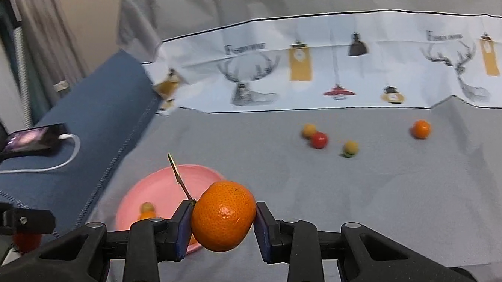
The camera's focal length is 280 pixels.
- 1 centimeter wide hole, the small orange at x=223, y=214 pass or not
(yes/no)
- no
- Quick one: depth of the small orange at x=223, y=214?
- approx. 4.8 inches
